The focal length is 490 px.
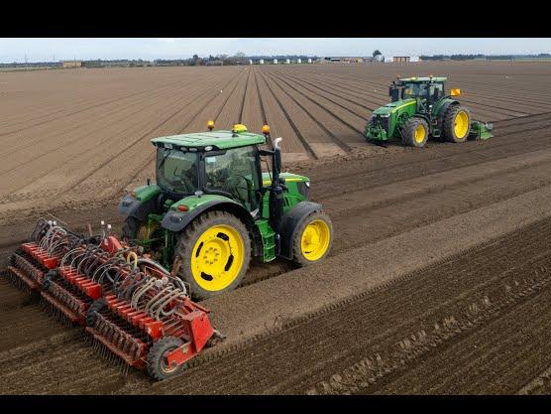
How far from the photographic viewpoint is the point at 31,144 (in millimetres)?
18017

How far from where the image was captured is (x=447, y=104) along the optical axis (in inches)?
686

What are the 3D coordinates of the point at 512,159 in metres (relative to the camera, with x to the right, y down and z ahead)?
(7.04, -1.41, 14.69)

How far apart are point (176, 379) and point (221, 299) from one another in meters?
1.63

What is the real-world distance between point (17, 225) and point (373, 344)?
7.29 meters

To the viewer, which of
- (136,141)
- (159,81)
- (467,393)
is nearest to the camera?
(467,393)

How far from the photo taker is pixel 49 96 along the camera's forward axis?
123 feet

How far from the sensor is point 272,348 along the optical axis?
5.25m

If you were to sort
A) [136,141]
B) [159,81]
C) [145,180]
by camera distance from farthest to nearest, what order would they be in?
[159,81] → [136,141] → [145,180]

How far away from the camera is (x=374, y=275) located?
23.0ft

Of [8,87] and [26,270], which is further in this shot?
[8,87]

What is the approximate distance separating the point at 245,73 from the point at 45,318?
73.3m

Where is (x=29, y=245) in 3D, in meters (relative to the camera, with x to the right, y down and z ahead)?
(-3.52, 0.55, 6.96)

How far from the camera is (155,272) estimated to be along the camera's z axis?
5731mm

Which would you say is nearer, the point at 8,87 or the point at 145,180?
the point at 145,180

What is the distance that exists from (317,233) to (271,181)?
1.07m

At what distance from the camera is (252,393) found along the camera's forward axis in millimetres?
4559

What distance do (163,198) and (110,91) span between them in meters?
38.7

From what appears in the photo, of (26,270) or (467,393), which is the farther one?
(26,270)

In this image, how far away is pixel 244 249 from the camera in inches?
252

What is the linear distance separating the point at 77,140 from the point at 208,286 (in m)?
14.8

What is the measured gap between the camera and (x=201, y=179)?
20.5ft

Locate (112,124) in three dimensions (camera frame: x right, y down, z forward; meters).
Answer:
(-7.59, -3.83, 22.83)
